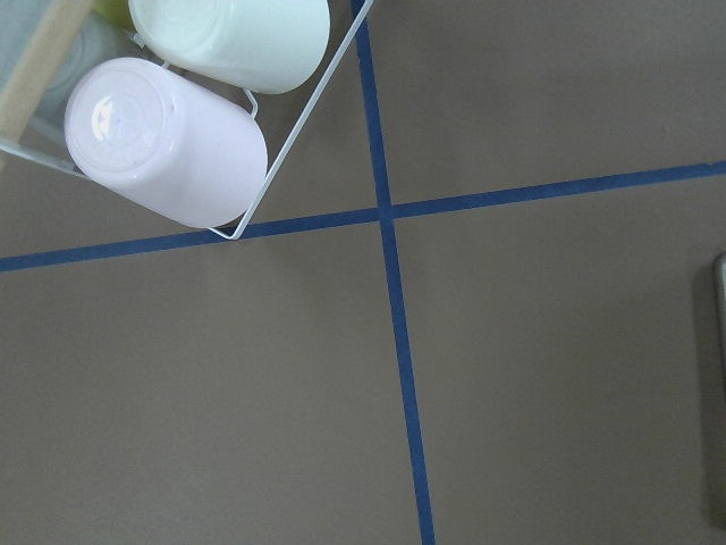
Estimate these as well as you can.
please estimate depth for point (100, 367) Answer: 15.4 in.
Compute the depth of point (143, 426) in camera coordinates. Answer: 15.4 in.
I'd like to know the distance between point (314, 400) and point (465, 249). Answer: 6.1 in.
